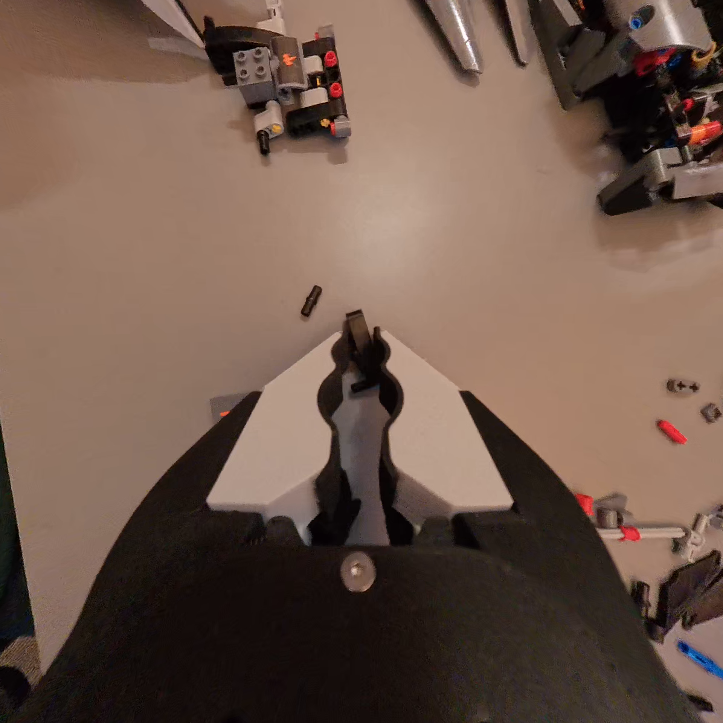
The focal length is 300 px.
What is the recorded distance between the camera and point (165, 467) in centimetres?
14.6

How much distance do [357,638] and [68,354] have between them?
0.587ft

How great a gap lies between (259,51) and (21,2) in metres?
0.13

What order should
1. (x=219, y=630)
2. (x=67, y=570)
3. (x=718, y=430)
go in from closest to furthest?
(x=219, y=630)
(x=67, y=570)
(x=718, y=430)

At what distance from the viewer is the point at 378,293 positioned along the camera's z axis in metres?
0.16

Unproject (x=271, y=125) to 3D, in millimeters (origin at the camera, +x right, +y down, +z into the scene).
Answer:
(-45, -117, 151)

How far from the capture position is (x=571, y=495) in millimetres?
65

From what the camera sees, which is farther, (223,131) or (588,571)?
(223,131)

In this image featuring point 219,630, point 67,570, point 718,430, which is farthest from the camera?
point 718,430

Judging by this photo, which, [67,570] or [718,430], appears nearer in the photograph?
[67,570]

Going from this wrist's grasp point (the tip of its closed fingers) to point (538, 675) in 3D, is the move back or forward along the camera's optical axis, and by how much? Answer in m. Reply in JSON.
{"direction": "back", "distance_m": 0.113}

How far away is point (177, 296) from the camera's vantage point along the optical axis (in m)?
0.15

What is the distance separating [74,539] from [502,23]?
1.156 ft

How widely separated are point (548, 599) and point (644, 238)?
214 mm

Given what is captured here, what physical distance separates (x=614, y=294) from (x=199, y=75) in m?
0.26

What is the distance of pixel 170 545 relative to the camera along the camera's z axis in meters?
0.06

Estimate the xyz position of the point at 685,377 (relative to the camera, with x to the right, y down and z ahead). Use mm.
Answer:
(181, 9, 170)

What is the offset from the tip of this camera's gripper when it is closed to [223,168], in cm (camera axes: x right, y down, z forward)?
(-7.2, -8.6, 0.6)

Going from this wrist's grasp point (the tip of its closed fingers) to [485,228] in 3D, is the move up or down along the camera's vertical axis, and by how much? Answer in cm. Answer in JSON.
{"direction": "up", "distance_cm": 5.8}

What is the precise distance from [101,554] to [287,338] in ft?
0.43

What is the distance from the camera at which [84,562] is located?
0.14 metres

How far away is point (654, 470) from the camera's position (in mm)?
164

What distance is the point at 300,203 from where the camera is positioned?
6.30 inches

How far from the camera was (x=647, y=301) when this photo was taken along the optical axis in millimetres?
171

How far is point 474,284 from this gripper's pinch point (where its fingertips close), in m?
0.07

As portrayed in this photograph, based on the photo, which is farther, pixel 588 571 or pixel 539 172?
pixel 539 172

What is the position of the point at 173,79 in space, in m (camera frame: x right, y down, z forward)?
(-0.098, -0.147, 0.159)
